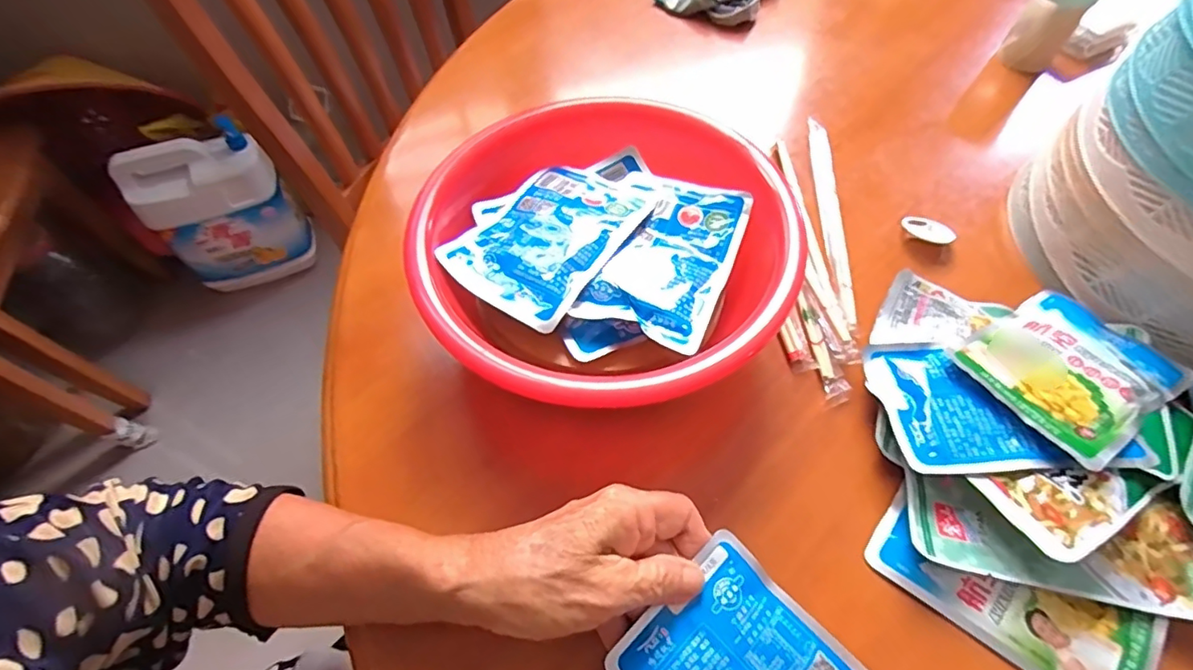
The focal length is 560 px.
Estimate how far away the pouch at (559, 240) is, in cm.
35.8
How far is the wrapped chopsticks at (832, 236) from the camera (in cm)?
42.5
